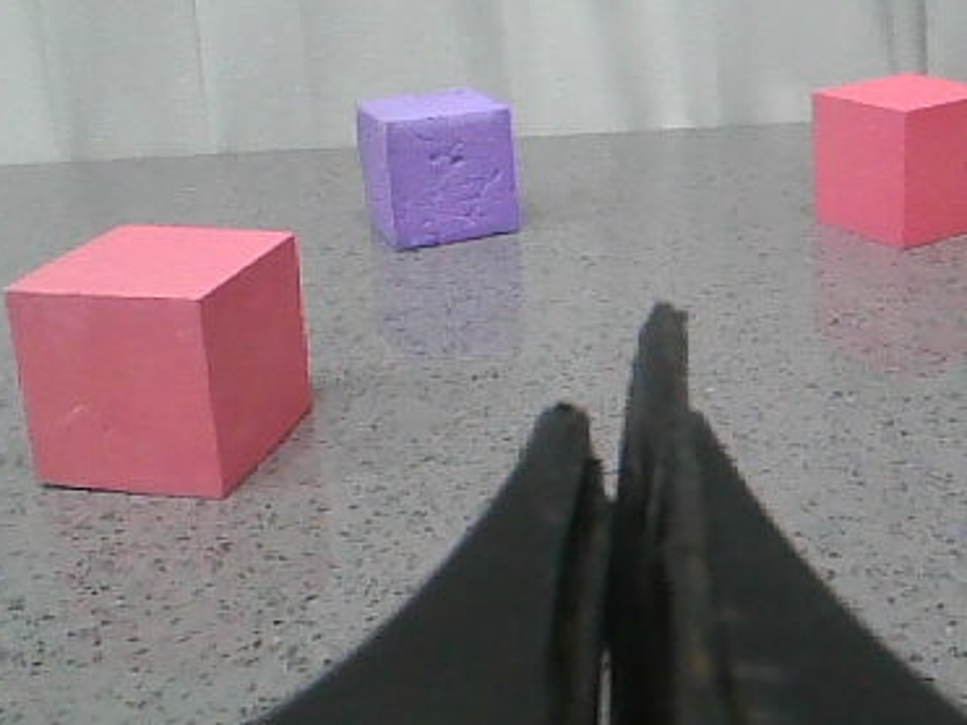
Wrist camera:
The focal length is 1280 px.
### Looking at the resting block near (160, 350), how wide is it? Use a full sentence.
The width of the resting block near (160, 350) is 0.082 meters.

